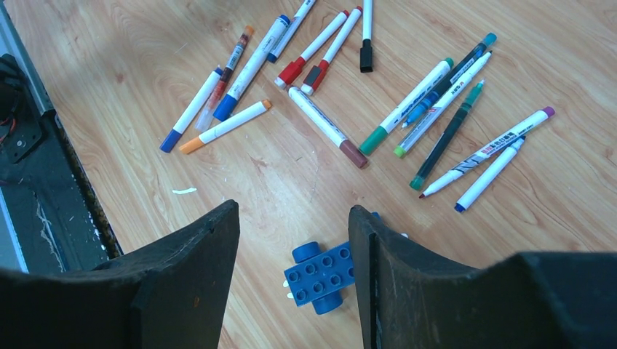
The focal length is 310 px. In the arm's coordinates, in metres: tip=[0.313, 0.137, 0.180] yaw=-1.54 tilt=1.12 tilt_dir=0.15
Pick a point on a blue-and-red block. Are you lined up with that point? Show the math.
Blue-and-red block: at (321, 275)
Where the gripper would land, going straight down: (343, 228)
Gap right in the image ≈ -0.013 m
Gap up in the image ≈ -0.040 m
Image right, in the arm's axes = (cos(yaw), sin(yaw)) = (cos(-1.54), sin(-1.54)) = (0.031, -1.000)
Image up, in the arm's axes = (-sin(yaw), cos(yaw)) = (1.000, 0.031)
Move = gap right · image right + gap up · image up = -0.013 · (0.031, -1.000) + (-0.040) · (1.000, 0.031) = (-0.040, 0.012) m
Goal = tip + move = (0.313, 0.137) + (-0.040, 0.012) = (0.273, 0.149) m
Length of the move = √((-0.040)² + 0.012²) = 0.042 m
Lined up (within 0.02 m)? 0.042 ≥ 0.02, so no
